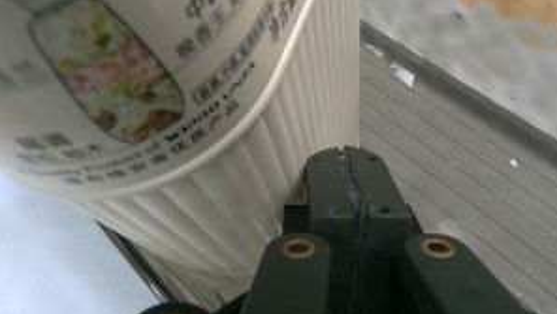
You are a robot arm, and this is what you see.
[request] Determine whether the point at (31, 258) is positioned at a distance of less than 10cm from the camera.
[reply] no
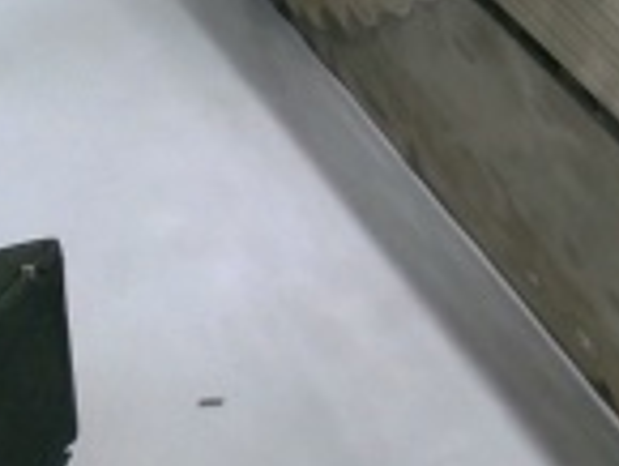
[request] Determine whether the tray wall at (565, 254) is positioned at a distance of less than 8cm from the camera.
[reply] no
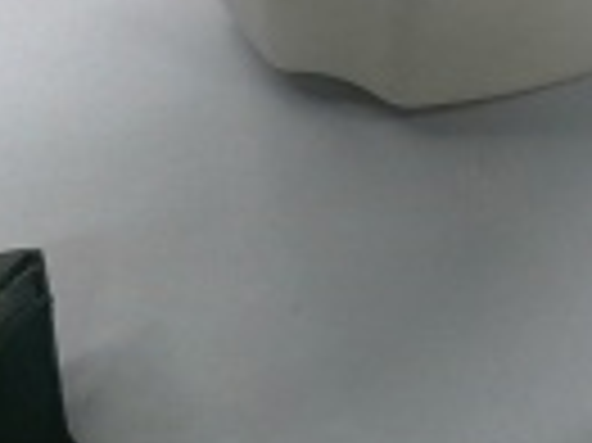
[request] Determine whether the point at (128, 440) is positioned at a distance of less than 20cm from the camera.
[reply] yes
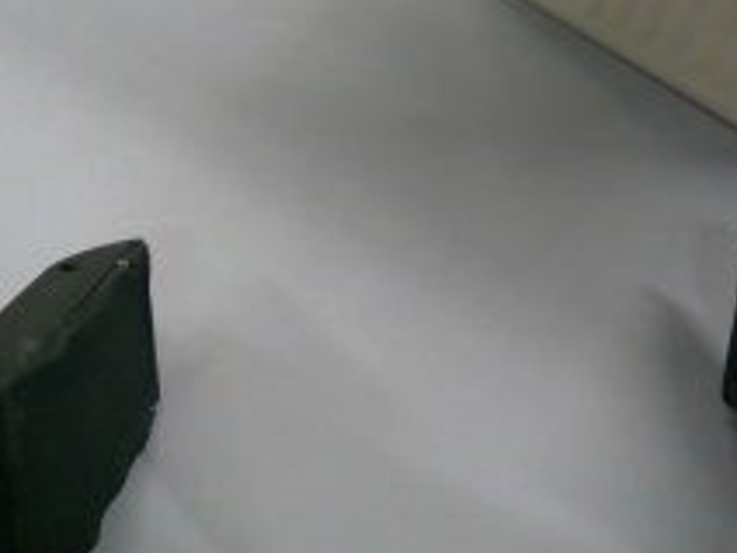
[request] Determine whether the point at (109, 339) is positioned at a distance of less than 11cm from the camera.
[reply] yes
